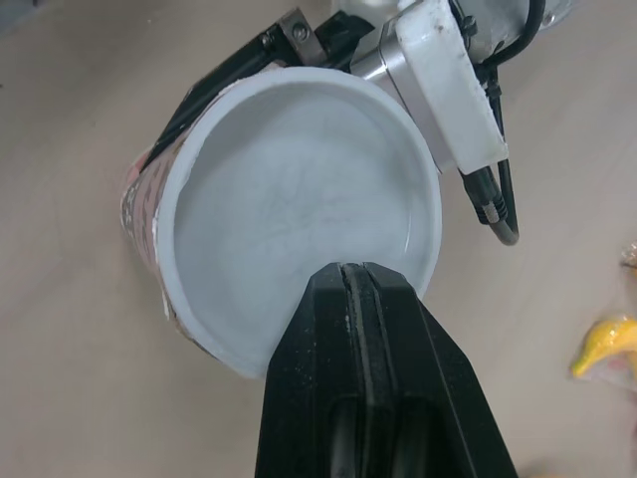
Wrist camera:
What is the distance between the camera and the point at (108, 127)?
A. 177 millimetres
B. 327 millimetres
A.
Where along the depth axis is the point at (468, 176), counting from the camera?
A. 130 millimetres
B. 61 millimetres
C. 278 millimetres
A.
How far away from the viewer does the point at (251, 190) sit?
A. 97 millimetres
B. 166 millimetres
C. 283 millimetres
D. 482 millimetres
A.
What depth does the camera see the point at (371, 270) at?
A. 20 millimetres
B. 82 millimetres
C. 41 millimetres
B.
